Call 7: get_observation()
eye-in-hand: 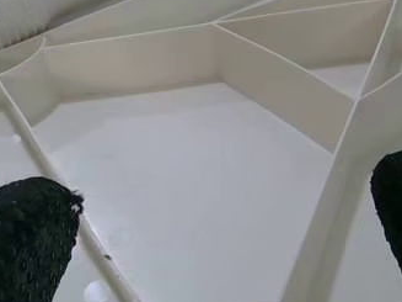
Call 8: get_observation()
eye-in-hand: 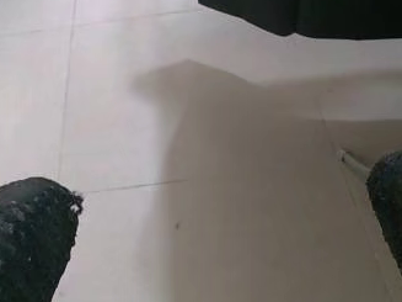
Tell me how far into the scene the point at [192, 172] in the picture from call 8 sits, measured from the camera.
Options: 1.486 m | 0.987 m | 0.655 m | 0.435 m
0.987 m
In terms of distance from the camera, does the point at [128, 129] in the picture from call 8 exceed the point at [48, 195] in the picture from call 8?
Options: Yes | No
Yes
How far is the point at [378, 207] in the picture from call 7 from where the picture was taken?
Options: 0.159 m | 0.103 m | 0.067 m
0.103 m
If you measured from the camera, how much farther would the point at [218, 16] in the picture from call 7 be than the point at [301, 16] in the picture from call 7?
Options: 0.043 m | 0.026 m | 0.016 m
0.043 m
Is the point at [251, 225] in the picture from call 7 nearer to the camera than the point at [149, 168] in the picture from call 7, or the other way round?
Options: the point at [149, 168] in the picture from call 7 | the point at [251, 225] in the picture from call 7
the point at [251, 225] in the picture from call 7
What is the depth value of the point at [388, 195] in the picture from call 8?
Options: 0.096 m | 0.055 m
0.096 m
